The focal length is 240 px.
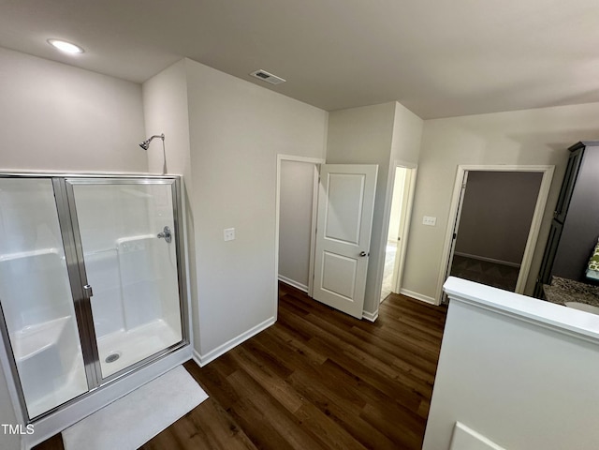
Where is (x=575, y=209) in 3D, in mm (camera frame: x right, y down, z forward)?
(2496, -140, 2152)

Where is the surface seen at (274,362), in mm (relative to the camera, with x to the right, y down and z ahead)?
(-247, 1365, 2367)

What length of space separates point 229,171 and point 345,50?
1317mm

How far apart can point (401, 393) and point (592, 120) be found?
3.27 metres

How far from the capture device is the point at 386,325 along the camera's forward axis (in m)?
3.03

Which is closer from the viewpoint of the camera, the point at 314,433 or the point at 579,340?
the point at 579,340

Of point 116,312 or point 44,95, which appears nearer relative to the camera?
point 44,95

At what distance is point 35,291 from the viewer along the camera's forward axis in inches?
80.7

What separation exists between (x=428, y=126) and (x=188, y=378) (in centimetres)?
409

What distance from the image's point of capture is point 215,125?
2041mm

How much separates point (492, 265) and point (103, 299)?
22.7 ft

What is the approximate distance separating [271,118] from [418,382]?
115 inches

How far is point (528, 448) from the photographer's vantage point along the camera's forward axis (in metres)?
1.03

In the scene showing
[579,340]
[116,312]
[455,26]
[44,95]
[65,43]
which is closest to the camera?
[579,340]

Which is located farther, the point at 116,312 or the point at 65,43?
the point at 116,312

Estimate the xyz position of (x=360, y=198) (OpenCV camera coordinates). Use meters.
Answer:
(0.74, -0.32, 2.89)

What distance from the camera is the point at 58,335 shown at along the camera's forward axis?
206cm

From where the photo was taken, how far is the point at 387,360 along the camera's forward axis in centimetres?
246

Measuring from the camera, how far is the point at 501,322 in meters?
1.02

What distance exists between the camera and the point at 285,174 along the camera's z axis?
383cm

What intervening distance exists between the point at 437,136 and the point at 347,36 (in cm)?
242

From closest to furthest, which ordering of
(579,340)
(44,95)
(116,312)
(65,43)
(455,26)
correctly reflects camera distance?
(579,340)
(455,26)
(65,43)
(44,95)
(116,312)

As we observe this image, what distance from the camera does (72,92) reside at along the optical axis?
2.11m
